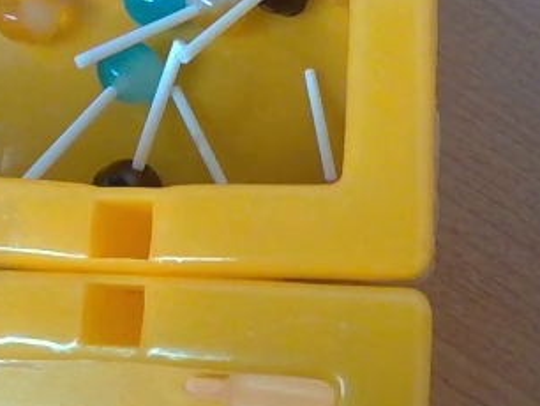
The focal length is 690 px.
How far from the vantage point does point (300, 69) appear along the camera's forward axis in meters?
0.157

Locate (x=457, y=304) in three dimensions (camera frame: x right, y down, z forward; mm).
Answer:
(41, 22, 146)

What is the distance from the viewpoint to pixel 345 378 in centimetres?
7.2

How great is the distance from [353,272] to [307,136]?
0.083m

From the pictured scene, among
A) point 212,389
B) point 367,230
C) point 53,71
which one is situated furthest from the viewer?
point 53,71

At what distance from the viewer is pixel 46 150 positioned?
0.167 m

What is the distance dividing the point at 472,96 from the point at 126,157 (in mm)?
80

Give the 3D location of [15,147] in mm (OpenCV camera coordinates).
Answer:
(-58, -12, 169)

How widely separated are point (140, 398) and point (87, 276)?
0.258 feet

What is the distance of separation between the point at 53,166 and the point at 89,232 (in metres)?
0.090

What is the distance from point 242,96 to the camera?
15.9 centimetres

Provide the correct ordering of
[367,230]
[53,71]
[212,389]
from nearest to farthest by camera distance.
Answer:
[367,230] < [212,389] < [53,71]

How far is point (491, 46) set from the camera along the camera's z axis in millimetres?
156

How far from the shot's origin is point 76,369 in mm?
155

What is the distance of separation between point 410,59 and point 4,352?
56mm

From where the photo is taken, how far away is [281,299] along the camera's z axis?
0.075 meters

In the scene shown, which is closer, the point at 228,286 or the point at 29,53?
the point at 228,286

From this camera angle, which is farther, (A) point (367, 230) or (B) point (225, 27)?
(B) point (225, 27)

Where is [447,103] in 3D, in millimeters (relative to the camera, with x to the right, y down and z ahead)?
(40, -23, 155)

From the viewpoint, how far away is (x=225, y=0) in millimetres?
156

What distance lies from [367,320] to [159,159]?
3.81 inches

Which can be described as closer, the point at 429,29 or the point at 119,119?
the point at 429,29

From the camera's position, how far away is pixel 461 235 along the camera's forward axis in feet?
0.489
